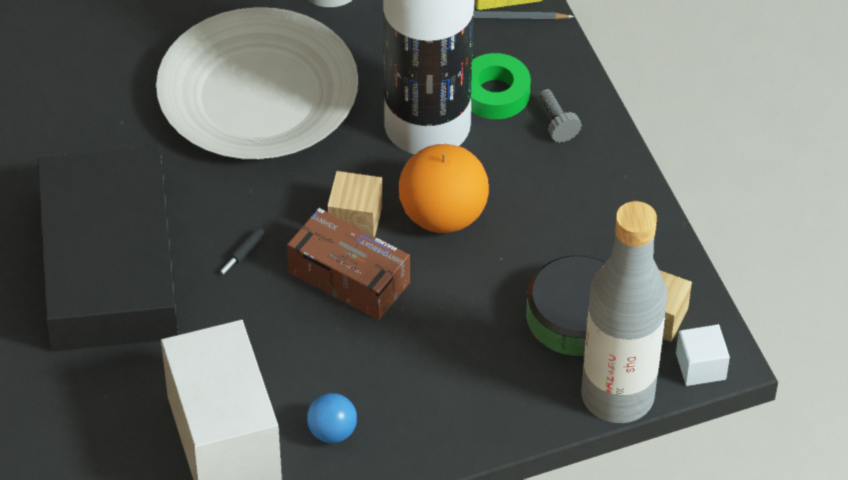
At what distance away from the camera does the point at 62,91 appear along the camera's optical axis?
2.45m

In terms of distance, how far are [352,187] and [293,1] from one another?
26.1 centimetres

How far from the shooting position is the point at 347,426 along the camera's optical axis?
2.19 m

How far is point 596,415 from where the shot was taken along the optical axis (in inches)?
87.87

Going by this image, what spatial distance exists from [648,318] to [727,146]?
1534 mm

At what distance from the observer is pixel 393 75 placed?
7.676 feet

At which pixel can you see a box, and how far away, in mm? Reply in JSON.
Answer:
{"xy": [221, 405], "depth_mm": 2139}

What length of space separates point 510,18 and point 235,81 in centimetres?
25.9

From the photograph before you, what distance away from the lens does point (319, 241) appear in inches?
90.23

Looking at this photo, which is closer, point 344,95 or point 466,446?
point 466,446

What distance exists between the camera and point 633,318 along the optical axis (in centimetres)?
211.8

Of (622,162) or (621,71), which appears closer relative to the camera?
(622,162)

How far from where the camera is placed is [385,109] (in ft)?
7.87

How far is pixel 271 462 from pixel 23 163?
0.41 meters

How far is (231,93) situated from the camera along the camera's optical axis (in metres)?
2.44

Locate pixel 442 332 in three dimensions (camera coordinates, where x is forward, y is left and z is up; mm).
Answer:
(2284, -15, -77)

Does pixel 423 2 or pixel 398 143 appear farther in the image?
pixel 398 143

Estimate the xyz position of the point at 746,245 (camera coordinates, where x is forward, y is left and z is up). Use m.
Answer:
(3.526, -0.414, -0.007)

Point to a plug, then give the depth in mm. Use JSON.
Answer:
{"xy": [244, 248], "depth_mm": 2326}
